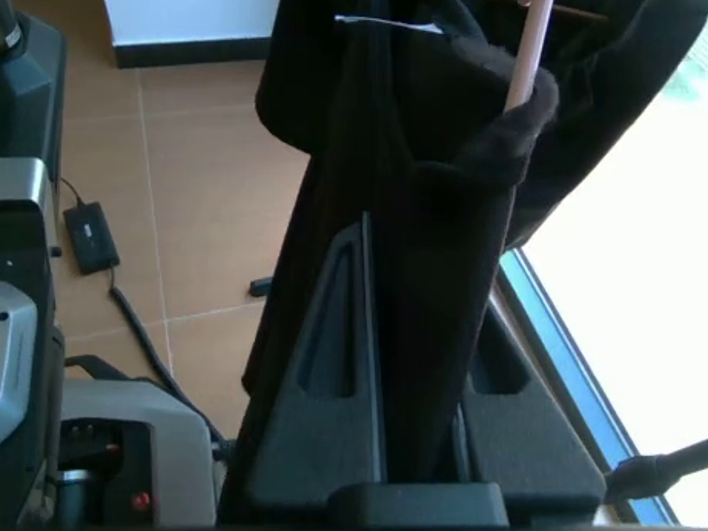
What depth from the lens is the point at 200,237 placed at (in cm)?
141.4

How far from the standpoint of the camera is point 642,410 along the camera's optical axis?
1247mm

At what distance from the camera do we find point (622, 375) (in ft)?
4.278

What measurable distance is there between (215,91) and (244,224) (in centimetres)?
61.3

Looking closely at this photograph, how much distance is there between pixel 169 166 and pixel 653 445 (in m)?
1.527

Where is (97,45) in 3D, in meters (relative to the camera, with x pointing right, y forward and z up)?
(-0.943, 1.816, 0.812)

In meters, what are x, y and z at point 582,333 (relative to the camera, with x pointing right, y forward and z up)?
(0.642, 1.383, -0.191)

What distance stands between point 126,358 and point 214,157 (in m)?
0.701

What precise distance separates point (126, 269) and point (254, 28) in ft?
3.461

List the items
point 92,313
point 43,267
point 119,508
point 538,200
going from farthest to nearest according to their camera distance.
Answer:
1. point 92,313
2. point 119,508
3. point 538,200
4. point 43,267

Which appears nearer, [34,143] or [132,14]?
[34,143]

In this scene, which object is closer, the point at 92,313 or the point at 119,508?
the point at 119,508

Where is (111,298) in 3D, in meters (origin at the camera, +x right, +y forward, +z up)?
(-0.621, 1.274, -0.085)

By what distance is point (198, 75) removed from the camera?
5.909 feet

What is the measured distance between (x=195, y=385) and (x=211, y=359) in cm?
7.3

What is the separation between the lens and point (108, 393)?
0.917 metres

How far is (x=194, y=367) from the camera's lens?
120.8 centimetres

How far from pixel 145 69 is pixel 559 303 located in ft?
5.312

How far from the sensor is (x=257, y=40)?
1852 mm

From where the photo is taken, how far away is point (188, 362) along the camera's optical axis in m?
1.213

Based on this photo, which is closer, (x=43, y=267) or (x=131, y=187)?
(x=43, y=267)

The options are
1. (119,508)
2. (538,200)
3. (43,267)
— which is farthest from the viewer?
(119,508)

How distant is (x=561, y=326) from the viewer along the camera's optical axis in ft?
4.561
